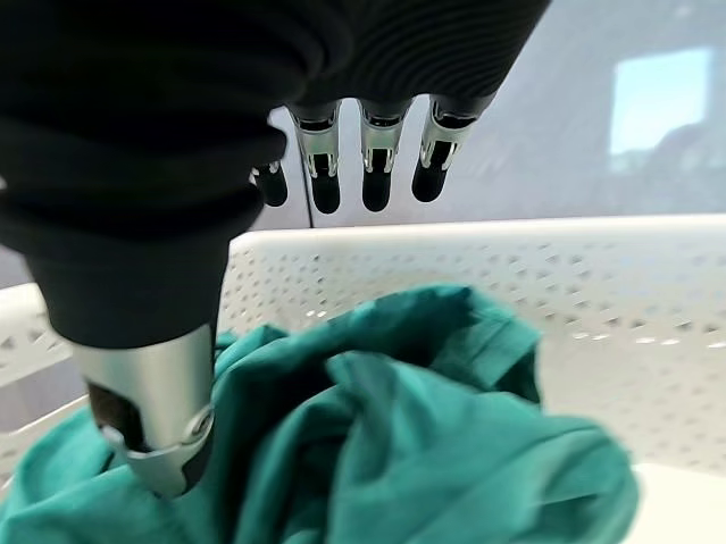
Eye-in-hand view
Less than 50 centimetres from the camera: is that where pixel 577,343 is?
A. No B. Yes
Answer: B
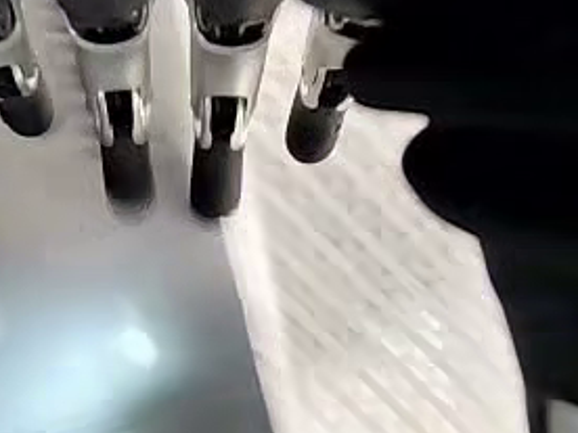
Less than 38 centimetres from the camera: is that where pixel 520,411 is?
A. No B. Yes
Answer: B
